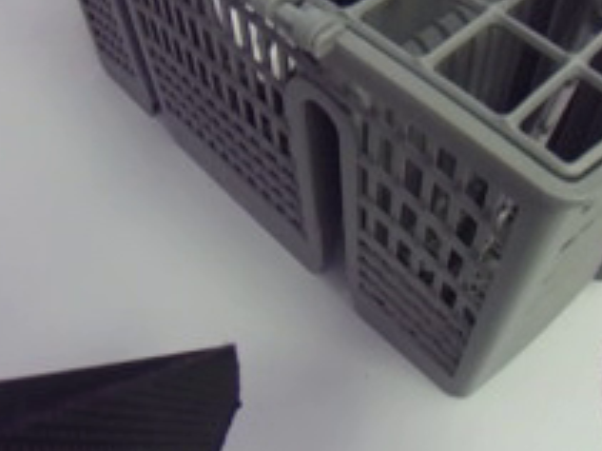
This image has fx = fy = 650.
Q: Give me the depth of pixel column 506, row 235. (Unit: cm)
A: Roughly 11cm.
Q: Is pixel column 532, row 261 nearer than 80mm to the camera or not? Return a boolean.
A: False
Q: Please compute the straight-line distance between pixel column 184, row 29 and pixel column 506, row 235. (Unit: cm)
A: Roughly 11cm.
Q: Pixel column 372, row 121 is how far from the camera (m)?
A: Roughly 0.12m.
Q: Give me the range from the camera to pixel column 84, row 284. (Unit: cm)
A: Roughly 22cm.
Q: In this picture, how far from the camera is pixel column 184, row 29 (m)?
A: Roughly 0.17m.
